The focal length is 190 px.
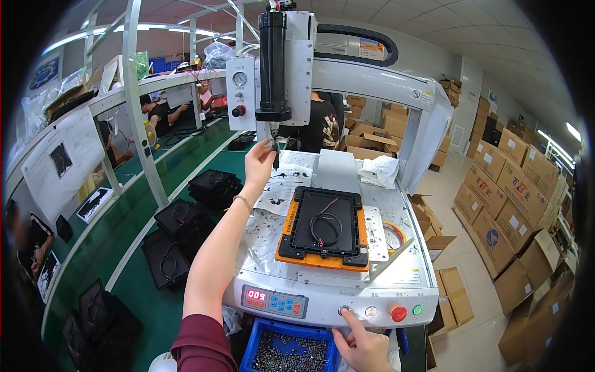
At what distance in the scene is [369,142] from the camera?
2.07 m

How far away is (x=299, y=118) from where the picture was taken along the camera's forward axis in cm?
43.3

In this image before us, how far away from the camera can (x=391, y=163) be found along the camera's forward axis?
23.99 inches

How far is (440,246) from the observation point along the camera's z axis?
2.848 feet

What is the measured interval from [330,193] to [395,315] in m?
0.28

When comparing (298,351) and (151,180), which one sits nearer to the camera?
(298,351)

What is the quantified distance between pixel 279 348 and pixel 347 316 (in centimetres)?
18.6

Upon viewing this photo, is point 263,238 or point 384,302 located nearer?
point 384,302

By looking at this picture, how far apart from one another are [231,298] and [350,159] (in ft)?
1.80

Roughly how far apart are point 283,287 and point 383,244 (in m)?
0.20

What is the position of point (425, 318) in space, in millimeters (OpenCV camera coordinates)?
(252, 237, 250)

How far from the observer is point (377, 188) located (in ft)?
1.78

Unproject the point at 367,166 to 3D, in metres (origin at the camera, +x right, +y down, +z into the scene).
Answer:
(0.242, -0.105, 0.616)

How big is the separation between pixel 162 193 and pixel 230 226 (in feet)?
1.87

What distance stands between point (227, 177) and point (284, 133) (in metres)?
0.74

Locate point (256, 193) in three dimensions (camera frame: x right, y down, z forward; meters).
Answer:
(-0.081, -0.007, 0.375)

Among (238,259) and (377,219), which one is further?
(377,219)

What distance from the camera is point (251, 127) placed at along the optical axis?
555mm

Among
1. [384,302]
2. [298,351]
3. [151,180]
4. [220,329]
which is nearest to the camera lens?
[220,329]

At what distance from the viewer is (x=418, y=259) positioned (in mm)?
338

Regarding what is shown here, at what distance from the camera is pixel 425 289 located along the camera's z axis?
0.28 metres

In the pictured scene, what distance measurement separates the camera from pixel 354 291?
0.945 ft

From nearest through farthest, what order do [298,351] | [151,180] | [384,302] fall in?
1. [384,302]
2. [298,351]
3. [151,180]
